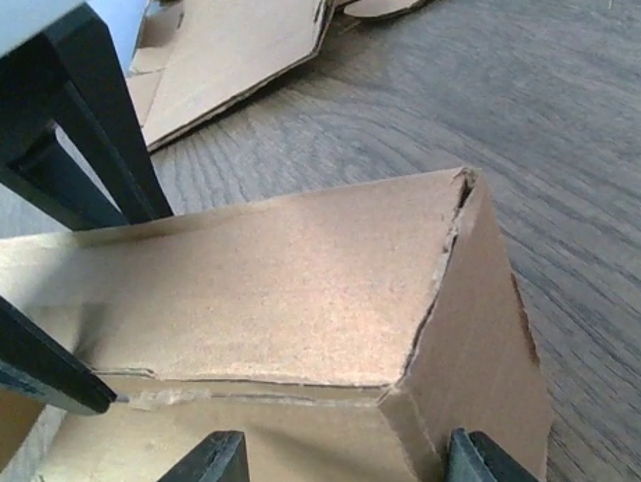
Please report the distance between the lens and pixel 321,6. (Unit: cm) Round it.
roughly 38 centimetres
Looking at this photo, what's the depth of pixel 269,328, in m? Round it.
roughly 0.10 metres
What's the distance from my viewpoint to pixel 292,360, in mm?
roughly 94 millimetres
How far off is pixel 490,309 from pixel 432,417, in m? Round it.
roughly 0.03 metres
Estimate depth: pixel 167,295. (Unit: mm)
roughly 129 millimetres
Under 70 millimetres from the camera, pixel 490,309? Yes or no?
no
